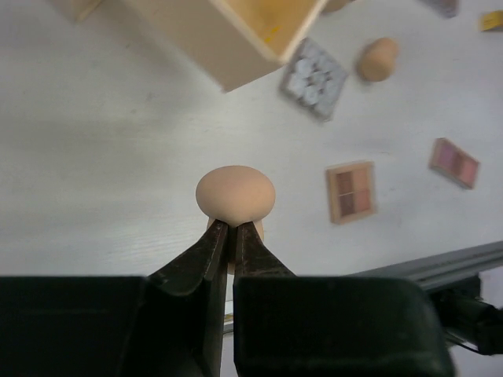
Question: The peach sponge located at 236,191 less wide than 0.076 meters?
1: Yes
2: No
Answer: 1

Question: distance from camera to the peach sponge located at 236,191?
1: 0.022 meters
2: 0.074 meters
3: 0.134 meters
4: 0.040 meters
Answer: 3

